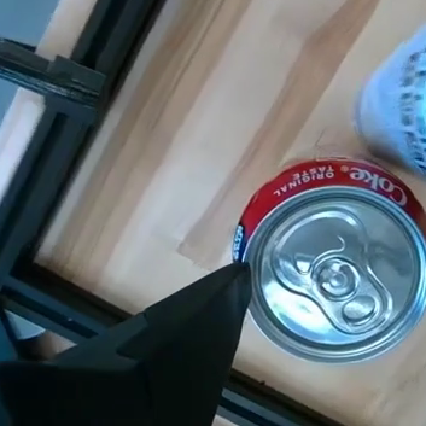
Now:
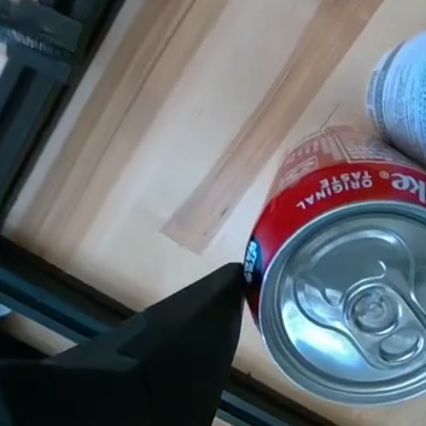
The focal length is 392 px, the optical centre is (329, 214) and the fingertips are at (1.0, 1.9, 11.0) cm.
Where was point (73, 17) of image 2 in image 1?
[97, 69]
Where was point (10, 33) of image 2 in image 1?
[46, 85]
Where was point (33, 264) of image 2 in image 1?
[64, 288]
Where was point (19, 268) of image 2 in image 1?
[53, 290]
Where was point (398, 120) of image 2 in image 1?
[370, 129]
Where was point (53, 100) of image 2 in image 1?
[81, 139]
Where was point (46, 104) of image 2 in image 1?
[76, 142]
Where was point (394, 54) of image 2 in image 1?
[369, 78]
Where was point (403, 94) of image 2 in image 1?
[373, 106]
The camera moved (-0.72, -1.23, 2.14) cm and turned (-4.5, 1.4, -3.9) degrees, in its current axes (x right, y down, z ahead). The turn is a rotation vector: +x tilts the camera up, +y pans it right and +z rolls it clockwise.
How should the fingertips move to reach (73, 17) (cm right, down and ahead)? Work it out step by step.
Same point in image 1: (97, 69)
Lens distortion: small
With the camera's turn undone = (97, 69) rotated by (4.5, -1.4, 3.9) degrees = (87, 14)
Disparity in x = 87 - 73 = 14 px
Pixels from centre = 87 - 329 = -242 px
Depth = (focal length · move right - pixels from centre · move ahead) / disparity = (392 · (-0.72) - (-242) · 2.14) / 14 = (-282.24 - (-517.88)) / 14 = 235.64 / 14 = 16.8 cm
Right of the camera ≈ -11.1 cm
Down from the camera ≈ -8.5 cm
Offset = (right, down, depth) - fingertips = (-11.1, -8.5, 16.8) - (1.0, 1.9, 11.0) = (-12.1, -10.4, 5.8) cm
Is that point where the fingertips would close? no
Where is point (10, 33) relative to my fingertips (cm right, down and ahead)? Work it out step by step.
Same point in image 1: (46, 85)
Lens distortion: small
With the camera's turn undone = (46, 85) rotated by (4.5, -1.4, 3.9) degrees = (33, 27)
Disparity in x = 33 - 10 = 23 px
Pixels from centre = 33 - 329 = -296 px
Depth = (focal length · move right - pixels from centre · move ahead) / disparity = (392 · (-0.72) - (-296) · 2.14) / 23 = (-282.24 - (-633.44)) / 23 = 351.2 / 23 = 15.3 cm
Right of the camera ≈ -12.6 cm
Down from the camera ≈ -7.2 cm
Offset = (right, down, depth) - fingertips = (-12.6, -7.2, 15.3) - (1.0, 1.9, 11.0) = (-13.6, -9.1, 4.3) cm
Is that point where the fingertips would close? no
